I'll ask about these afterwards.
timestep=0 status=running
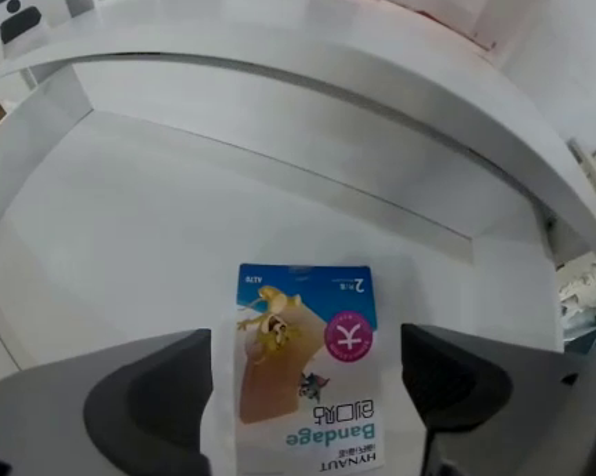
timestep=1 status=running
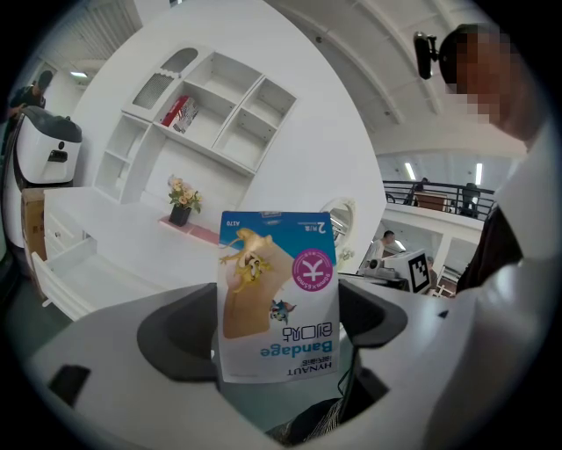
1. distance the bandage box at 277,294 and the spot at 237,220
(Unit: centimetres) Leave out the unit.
6.2
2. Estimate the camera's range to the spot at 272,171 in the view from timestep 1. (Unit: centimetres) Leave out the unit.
101.2
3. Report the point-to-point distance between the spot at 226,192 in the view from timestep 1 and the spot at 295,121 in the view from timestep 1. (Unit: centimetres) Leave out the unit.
83.9
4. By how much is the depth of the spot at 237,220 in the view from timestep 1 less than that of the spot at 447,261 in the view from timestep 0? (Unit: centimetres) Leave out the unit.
7.1
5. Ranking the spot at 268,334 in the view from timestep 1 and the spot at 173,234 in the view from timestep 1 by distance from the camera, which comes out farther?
spot at 173,234 in the view from timestep 1
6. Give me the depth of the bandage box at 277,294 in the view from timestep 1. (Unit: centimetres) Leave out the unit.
8.7
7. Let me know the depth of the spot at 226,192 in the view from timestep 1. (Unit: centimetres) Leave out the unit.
92.0
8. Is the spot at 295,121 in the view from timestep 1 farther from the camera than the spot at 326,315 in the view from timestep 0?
yes
